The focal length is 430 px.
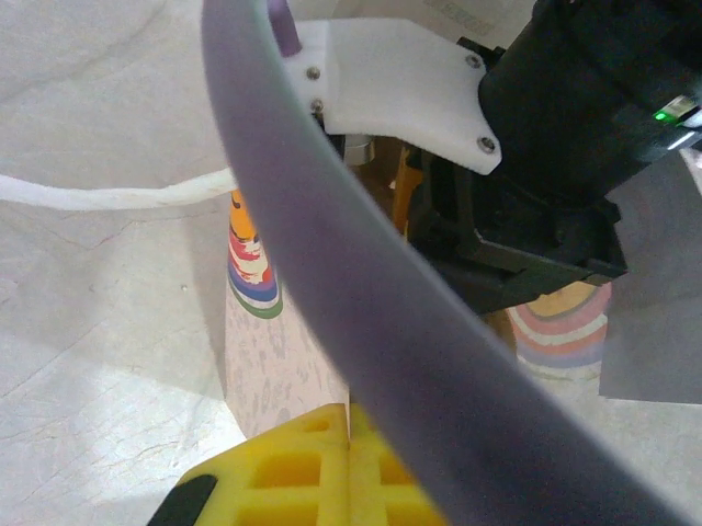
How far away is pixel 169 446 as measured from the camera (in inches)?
11.72

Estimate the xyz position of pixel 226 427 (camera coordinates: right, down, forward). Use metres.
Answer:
(-0.086, 0.119, 0.312)

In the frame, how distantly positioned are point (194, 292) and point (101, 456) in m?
0.12

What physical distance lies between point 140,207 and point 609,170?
297 millimetres

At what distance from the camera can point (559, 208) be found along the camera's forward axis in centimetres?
14.0

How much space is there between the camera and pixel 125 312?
30.2cm

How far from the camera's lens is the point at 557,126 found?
12.2 centimetres

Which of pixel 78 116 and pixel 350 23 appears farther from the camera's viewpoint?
pixel 78 116

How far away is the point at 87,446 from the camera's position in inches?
11.10

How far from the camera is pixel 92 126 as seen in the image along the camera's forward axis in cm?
31.4

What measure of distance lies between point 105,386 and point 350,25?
0.907 feet

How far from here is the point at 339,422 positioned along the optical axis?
0.263 ft

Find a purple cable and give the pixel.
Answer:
(362, 296)

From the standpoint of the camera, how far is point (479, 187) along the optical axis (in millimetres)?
131

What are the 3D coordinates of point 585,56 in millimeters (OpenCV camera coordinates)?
(62, -53, 109)

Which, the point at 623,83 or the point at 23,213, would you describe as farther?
the point at 23,213

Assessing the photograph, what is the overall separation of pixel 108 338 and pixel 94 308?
0.074 feet

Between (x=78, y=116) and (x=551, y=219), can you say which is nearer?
(x=551, y=219)
